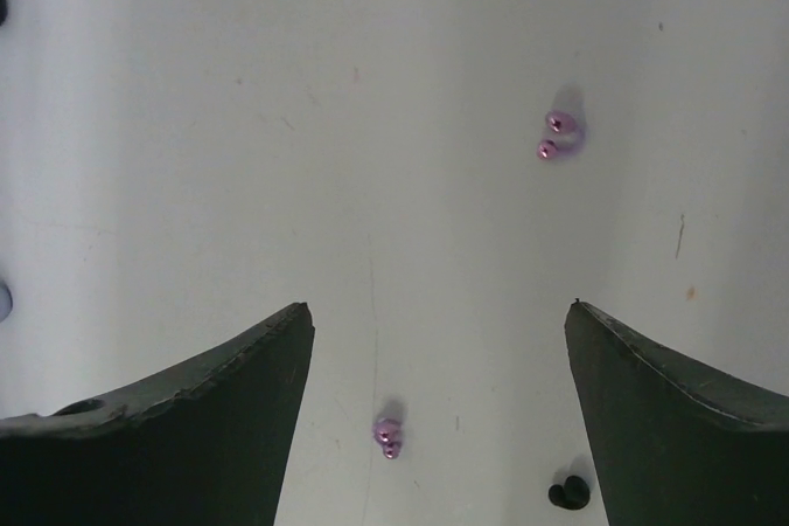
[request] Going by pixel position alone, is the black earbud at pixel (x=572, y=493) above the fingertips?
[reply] No.
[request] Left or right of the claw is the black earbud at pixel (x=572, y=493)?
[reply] I'd say right.
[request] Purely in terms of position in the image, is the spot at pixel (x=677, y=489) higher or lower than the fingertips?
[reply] In the image, the spot at pixel (x=677, y=489) appears lower than the fingertips.
